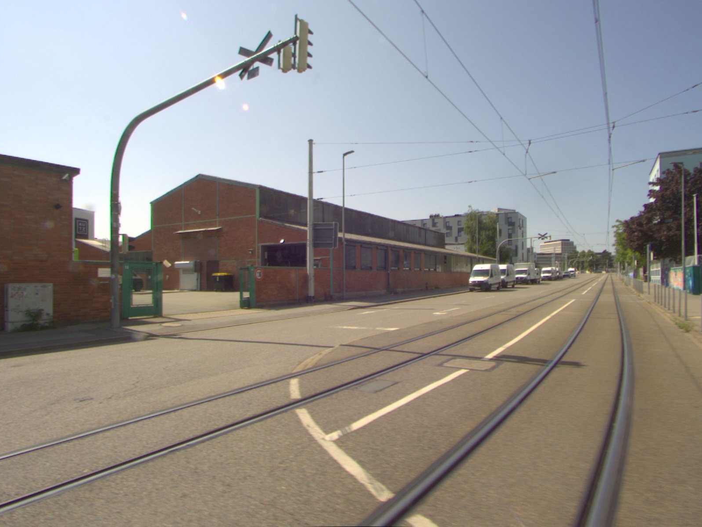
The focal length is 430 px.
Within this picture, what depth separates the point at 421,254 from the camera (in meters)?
40.5

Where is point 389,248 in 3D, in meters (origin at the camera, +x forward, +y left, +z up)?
(34.42, -3.06, 1.16)

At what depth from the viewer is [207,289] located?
33.6m

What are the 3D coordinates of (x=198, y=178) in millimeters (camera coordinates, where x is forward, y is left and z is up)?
(34439, 12111, 6429)

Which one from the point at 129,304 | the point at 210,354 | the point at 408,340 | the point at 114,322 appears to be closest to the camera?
the point at 210,354

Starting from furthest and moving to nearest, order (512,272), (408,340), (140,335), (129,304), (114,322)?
(512,272) → (129,304) → (114,322) → (140,335) → (408,340)

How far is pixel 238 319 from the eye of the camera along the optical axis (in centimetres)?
1714

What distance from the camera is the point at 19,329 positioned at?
1288 cm

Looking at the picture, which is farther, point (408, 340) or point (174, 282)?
point (174, 282)

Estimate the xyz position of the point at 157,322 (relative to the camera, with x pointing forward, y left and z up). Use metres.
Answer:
(15.39, 6.88, -2.02)

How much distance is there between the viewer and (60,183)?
1433cm

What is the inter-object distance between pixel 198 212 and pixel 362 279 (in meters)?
14.2

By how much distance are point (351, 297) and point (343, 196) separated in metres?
6.58

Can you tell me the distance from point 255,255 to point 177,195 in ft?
32.9

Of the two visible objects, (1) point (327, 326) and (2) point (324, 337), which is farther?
(1) point (327, 326)

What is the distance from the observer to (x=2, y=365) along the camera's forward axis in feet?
28.3

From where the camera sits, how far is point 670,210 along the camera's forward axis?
4160 centimetres

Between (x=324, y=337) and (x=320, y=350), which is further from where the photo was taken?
(x=324, y=337)

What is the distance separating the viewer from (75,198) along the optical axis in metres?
14.7

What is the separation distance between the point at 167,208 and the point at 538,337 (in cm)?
3325

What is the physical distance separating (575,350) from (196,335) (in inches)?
403

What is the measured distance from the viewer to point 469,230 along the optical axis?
73.4 meters

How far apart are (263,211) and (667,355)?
1058 inches
